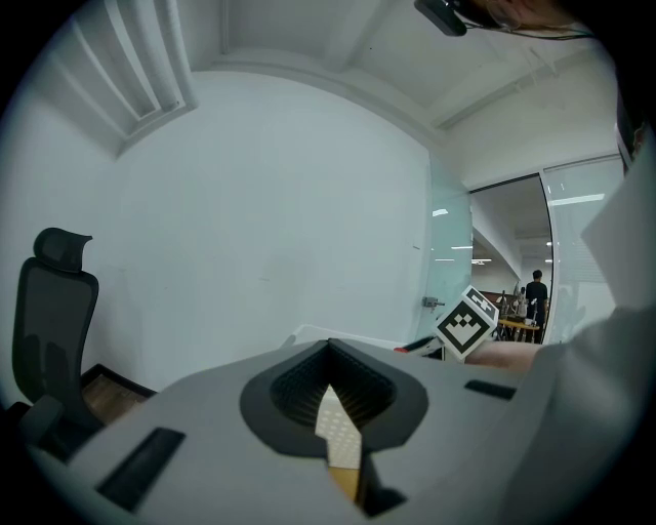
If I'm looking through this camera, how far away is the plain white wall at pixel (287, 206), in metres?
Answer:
0.792
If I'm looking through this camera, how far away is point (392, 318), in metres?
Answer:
1.057
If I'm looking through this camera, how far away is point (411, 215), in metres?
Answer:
1.102
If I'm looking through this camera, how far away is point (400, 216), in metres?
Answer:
1.060
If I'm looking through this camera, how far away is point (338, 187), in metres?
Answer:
0.889
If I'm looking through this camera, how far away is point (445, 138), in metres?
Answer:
1.562
